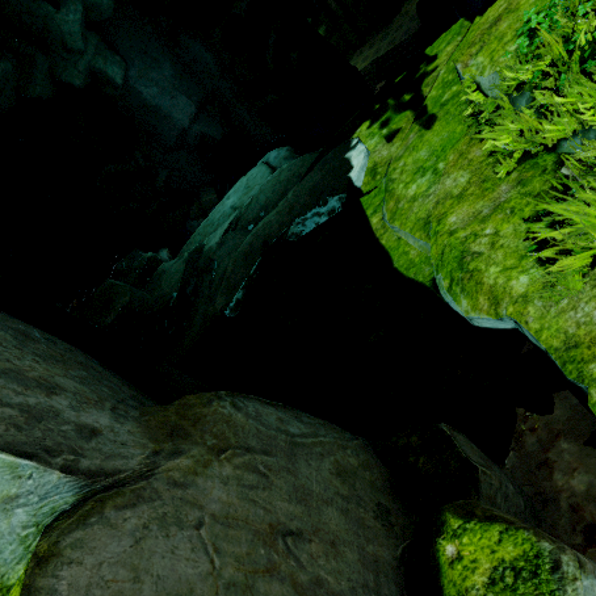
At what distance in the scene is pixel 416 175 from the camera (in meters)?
6.26

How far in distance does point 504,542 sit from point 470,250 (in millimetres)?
3167

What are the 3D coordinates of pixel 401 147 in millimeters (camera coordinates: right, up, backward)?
(1630, 2357, -7051)

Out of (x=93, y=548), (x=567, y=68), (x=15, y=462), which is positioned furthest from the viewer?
(x=567, y=68)

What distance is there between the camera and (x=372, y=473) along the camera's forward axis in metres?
2.71

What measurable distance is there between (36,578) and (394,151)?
787cm

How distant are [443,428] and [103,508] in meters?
2.23

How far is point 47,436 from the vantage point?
159cm

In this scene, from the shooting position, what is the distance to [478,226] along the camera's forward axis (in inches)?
174

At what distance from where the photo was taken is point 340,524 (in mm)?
2117

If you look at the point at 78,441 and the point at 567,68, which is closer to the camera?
the point at 78,441

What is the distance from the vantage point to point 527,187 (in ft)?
14.2

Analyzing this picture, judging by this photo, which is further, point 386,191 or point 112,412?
point 386,191

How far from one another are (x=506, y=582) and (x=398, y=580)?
2.18 ft

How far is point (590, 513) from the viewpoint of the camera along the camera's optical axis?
250 cm

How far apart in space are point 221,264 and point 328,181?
162 inches

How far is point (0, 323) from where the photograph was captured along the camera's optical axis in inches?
88.4

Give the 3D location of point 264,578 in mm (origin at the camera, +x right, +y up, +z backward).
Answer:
(-136, -1134, -1586)

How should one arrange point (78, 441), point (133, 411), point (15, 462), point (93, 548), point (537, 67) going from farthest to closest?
point (537, 67), point (133, 411), point (78, 441), point (15, 462), point (93, 548)

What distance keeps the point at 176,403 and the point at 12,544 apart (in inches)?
44.7

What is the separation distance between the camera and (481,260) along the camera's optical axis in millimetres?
4119

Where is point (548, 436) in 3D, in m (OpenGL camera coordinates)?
(1.86, -1.04, -3.10)
